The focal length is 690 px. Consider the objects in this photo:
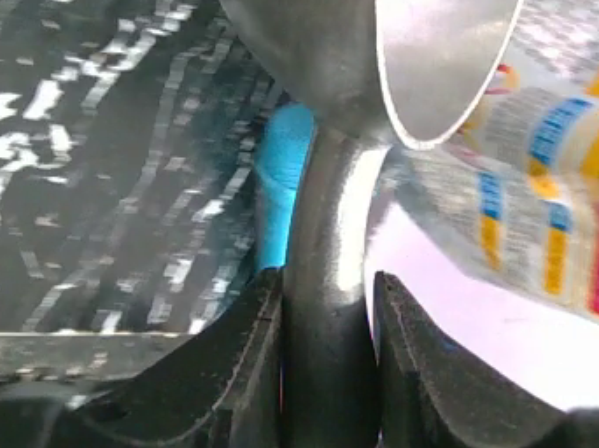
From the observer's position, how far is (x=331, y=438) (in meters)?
0.12

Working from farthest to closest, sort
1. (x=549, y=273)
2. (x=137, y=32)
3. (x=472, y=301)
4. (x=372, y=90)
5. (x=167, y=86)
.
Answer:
(x=472, y=301)
(x=549, y=273)
(x=167, y=86)
(x=137, y=32)
(x=372, y=90)

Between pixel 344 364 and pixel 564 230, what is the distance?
0.20m

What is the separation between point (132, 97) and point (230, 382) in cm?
20.5

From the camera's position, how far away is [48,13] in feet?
0.70

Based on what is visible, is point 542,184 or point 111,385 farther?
point 111,385

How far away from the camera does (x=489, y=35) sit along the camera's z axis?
0.16 metres

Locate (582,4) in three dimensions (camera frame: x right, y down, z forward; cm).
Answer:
(10.3, -8.0, 24.0)

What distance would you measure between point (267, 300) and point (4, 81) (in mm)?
136

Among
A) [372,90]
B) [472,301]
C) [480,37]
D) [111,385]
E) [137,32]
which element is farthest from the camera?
[472,301]

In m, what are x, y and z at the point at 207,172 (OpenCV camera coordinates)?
(-0.047, -0.027, 0.358)

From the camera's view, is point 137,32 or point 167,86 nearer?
point 137,32

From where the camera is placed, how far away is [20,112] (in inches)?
8.85

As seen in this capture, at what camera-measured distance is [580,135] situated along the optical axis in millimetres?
250

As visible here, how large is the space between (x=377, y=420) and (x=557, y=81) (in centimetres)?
17.0

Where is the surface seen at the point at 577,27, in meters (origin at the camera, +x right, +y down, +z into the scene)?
(0.101, -0.072, 0.242)

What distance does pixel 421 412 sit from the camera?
0.260ft

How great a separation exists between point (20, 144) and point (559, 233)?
21.6cm

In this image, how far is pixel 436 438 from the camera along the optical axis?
68mm

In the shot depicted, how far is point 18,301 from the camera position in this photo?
0.27 metres

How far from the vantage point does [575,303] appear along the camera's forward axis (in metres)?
0.32

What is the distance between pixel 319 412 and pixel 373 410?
1.1cm
